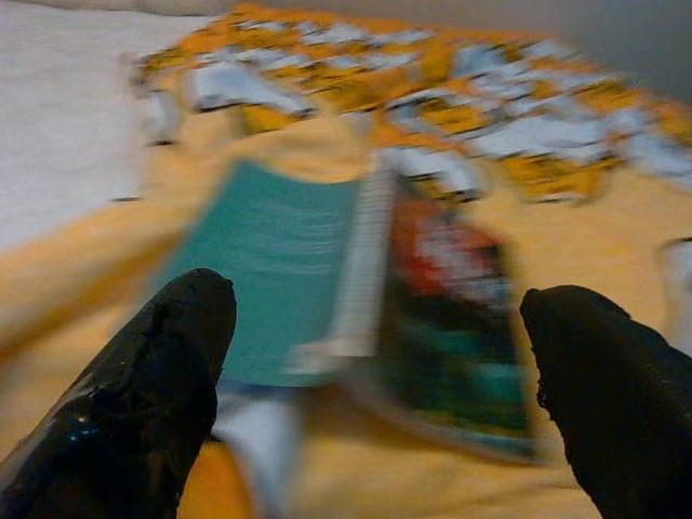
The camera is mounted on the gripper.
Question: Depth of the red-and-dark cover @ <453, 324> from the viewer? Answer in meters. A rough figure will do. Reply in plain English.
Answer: It's 0.27 metres away.

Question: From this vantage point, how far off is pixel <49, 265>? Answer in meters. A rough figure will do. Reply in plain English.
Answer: The camera is 0.26 metres from pixel <49, 265>.

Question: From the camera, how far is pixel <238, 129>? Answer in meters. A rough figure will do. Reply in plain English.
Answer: It's 0.42 metres away.

